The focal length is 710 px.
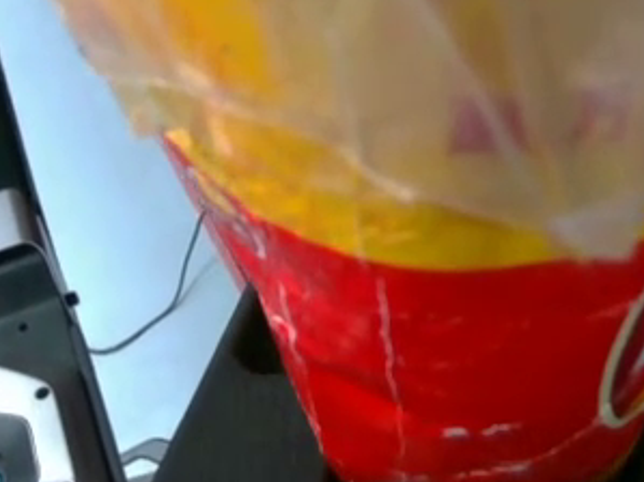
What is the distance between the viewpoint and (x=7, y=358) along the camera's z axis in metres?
0.45

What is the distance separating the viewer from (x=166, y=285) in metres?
1.45

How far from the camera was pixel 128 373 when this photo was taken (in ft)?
4.50

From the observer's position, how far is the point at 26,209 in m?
0.49

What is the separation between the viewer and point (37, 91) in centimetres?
182.7

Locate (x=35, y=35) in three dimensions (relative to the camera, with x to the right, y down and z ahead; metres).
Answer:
(-0.778, -0.562, 1.946)

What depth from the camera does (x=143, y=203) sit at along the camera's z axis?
1566mm

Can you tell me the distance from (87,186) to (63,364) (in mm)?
1260

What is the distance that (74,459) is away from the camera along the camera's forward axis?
0.40m

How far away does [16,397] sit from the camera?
0.42 metres

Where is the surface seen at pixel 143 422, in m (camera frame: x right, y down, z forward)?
(-0.317, 0.321, 1.313)

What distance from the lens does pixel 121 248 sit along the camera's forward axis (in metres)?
1.52

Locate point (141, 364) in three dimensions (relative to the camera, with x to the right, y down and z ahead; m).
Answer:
(-0.337, 0.229, 1.373)
